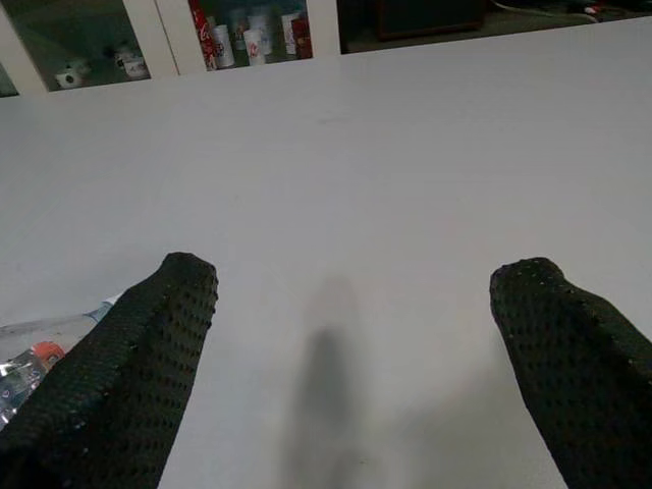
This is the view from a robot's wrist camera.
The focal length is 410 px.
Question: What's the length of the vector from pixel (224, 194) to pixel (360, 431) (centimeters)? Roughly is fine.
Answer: 18 cm or so.

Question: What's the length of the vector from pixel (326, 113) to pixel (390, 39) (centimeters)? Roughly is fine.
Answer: 63 cm or so.

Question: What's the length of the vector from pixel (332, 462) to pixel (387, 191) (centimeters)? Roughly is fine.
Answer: 16 cm or so.

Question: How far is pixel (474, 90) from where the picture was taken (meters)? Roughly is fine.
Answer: Depth: 0.35 m.

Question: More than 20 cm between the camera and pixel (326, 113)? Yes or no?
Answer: Yes

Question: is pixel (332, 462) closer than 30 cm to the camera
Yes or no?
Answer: Yes

